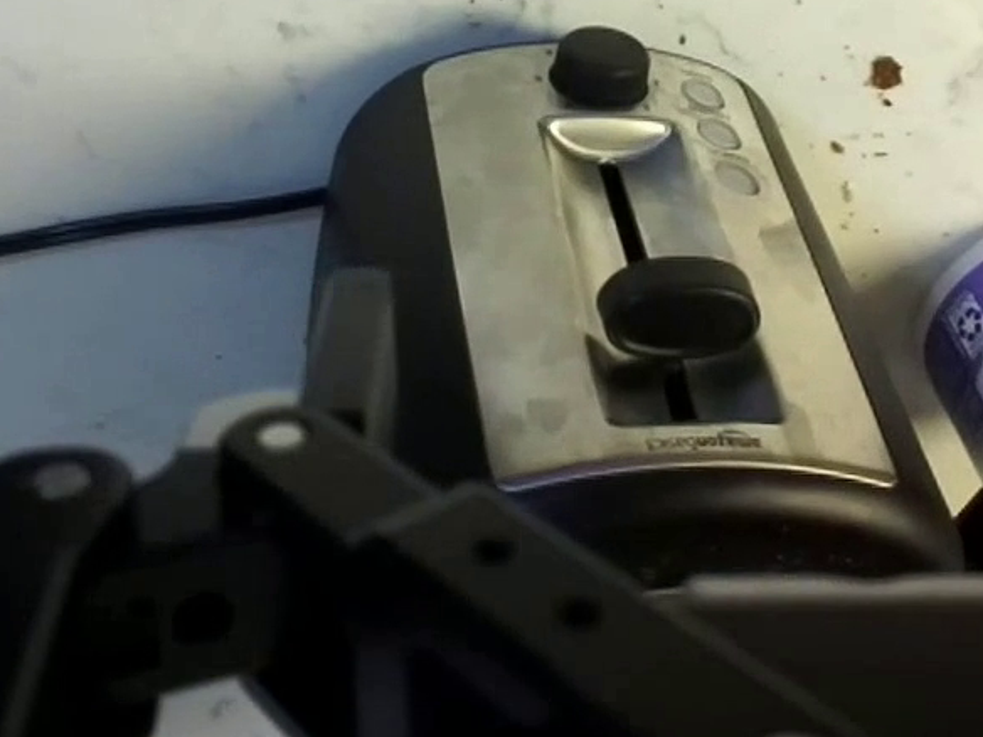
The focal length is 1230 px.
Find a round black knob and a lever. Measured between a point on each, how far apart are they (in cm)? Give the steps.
Round black knob: at (601, 66), depth ≈ 34.7 cm
Lever: at (682, 305), depth ≈ 27.1 cm
Offset across the image ≈ 6.2 cm
Depth offset = 34.7 - 27.1 = 7.6 cm
Distance = sqrt(offset across the image^2 + depth offset^2) = sqrt(6.2^2 + 7.6^2) = 9.8 cm
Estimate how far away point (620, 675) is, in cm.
7.8
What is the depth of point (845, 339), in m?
0.30
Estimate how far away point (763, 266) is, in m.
0.31
